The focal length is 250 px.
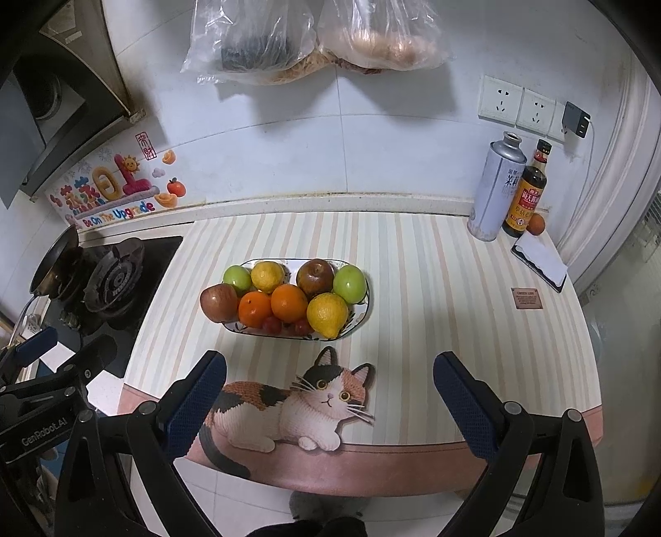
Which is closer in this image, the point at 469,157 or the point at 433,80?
the point at 433,80

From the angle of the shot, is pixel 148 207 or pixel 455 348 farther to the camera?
pixel 148 207

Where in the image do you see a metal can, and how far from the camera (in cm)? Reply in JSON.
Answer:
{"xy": [498, 191], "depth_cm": 38.9}

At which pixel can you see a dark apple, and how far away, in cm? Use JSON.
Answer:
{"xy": [315, 276], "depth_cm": 40.7}

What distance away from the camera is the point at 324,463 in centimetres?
29.3

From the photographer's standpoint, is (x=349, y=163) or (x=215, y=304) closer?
(x=215, y=304)

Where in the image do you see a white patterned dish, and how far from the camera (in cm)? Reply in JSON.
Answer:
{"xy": [364, 311], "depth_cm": 40.0}

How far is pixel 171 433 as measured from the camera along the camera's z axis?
2.44 inches

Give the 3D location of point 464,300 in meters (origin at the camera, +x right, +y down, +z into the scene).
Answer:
(0.248, 0.037, 0.417)

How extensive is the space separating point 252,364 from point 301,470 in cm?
19.0

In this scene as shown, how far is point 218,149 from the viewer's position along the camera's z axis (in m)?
0.471

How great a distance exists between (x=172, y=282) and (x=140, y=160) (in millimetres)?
345

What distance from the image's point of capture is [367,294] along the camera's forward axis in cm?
41.4

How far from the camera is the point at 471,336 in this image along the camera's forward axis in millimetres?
376

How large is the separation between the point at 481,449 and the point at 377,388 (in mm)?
308

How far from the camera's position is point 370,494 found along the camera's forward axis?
0.257m

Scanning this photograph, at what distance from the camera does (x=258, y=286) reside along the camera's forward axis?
0.433 metres

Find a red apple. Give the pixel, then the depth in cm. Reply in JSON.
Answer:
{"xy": [218, 302], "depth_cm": 37.1}

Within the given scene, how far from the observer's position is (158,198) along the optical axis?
23.17 inches

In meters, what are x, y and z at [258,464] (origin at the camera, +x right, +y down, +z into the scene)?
(-0.103, 0.273, 0.295)

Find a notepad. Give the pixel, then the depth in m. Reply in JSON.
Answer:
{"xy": [539, 256], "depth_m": 0.433}

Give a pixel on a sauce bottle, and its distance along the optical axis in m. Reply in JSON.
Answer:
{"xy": [527, 193], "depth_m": 0.394}

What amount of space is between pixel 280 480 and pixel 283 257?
41.4 centimetres
